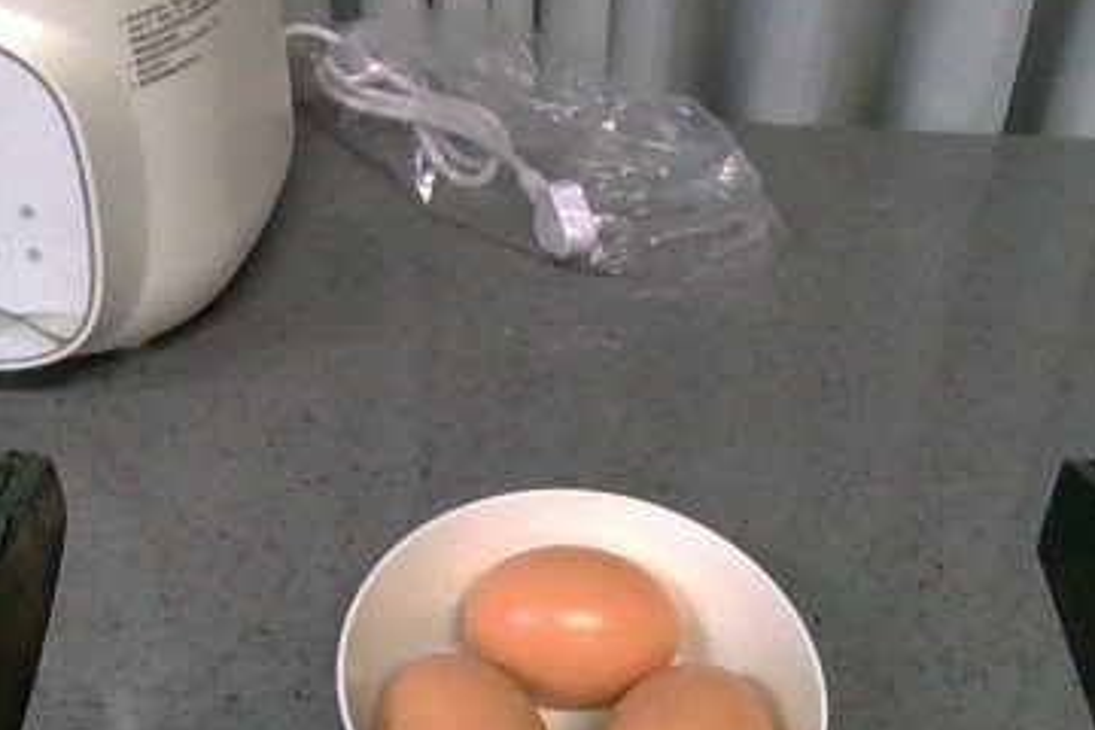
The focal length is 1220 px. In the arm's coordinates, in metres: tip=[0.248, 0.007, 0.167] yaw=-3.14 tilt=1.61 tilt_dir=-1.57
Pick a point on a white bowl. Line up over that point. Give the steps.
White bowl: pixel (372, 646)
Spot straight below the gripper: below the image
Error right in the image ≈ -0.030 m
Error up in the image ≈ 0.149 m
Image right, in the arm's axes = (cos(yaw), sin(yaw)) = (cos(-3.14), sin(-3.14)) = (-1.000, -0.002)
Image up, in the arm's axes = (-sin(yaw), cos(yaw)) = (0.002, -1.000)
Move = error right × image right + error up × image up = -0.030 × (-1.000, -0.002) + 0.149 × (0.002, -1.000) = (0.030, -0.149) m
Target = tip + move = (0.248, 0.007) + (0.030, -0.149) = (0.278, -0.142) m
Length of the move = √(0.030² + (-0.149)²) = 0.152 m
Lined up already (within 0.02 m)? 0.152 ≥ 0.02, so no
